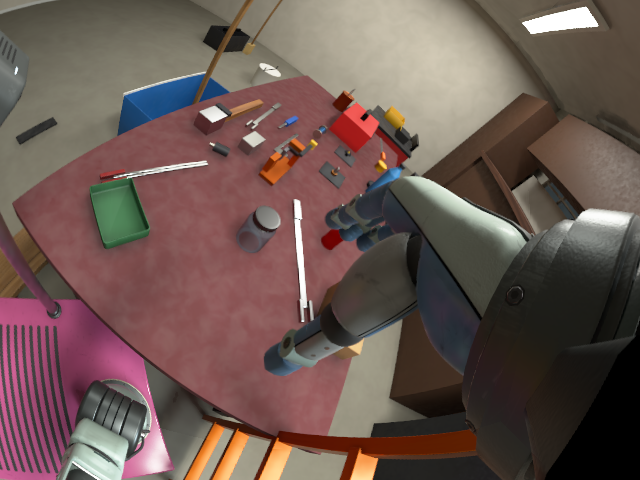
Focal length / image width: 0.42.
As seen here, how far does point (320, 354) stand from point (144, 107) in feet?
6.92

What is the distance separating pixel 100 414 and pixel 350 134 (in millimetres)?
1694

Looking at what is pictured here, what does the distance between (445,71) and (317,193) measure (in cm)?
425.6

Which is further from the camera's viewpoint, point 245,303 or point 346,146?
point 346,146

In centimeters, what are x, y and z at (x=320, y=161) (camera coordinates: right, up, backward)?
(0.2, 39.2, -129.9)

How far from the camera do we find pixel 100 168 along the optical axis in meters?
0.57

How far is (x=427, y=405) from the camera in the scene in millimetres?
1740

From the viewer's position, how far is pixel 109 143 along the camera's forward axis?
2.037 ft

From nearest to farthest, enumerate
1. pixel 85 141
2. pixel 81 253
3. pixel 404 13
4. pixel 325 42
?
pixel 81 253 → pixel 85 141 → pixel 404 13 → pixel 325 42

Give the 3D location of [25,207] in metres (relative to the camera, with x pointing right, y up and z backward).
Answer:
(-0.741, 0.082, -0.375)

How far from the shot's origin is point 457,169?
3.45 m

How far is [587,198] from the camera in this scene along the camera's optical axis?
144.9cm

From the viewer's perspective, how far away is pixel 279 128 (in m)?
1.20

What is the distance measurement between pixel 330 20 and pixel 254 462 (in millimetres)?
5715

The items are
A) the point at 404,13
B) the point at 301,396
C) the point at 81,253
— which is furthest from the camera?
the point at 404,13

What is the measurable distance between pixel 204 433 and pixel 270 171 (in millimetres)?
1282

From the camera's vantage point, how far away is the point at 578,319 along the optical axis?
23mm

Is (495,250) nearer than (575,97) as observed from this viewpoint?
Yes

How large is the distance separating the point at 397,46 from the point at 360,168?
3.72 meters

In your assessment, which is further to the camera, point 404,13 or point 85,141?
point 404,13

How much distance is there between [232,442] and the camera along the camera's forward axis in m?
0.65

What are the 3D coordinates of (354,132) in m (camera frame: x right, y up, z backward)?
(0.211, 0.658, -1.542)

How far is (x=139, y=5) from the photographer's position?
2553mm
